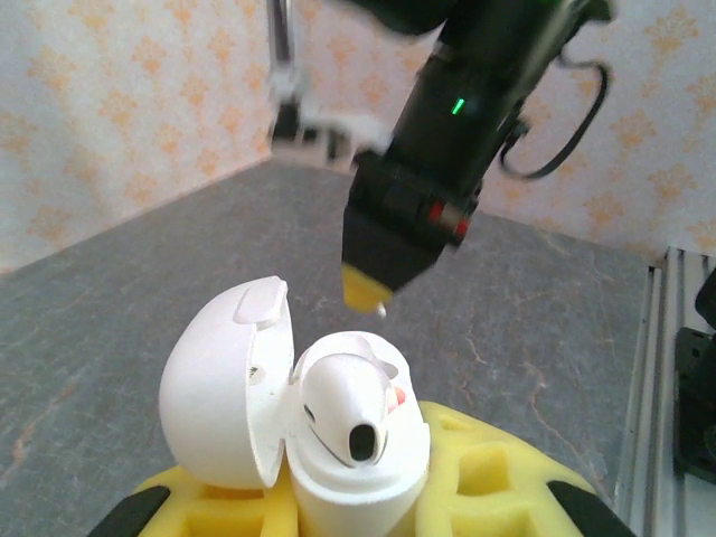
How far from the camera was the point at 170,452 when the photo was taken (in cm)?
36.1

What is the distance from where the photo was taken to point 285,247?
630 mm

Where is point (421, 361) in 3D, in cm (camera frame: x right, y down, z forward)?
(7.1, 9.5, 45.4)

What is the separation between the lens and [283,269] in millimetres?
586

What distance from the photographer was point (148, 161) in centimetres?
70.2

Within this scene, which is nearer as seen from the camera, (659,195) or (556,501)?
(556,501)

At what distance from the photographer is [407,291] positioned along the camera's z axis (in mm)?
553

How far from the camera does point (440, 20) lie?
19.8cm

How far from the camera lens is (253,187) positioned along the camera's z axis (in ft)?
2.621

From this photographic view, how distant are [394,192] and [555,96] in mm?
564

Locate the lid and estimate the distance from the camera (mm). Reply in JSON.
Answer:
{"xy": [224, 393], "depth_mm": 55}

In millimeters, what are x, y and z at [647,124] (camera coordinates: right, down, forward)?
(410, -202, 606)

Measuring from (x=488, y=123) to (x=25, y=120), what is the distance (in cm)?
58.5

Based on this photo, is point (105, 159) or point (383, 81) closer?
point (105, 159)

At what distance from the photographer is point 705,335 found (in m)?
0.485

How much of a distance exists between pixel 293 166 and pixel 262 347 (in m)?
0.859

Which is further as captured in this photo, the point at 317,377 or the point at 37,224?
the point at 37,224

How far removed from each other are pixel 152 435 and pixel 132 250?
0.325 meters

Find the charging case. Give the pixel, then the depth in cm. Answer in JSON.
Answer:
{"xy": [356, 499], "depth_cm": 5.5}
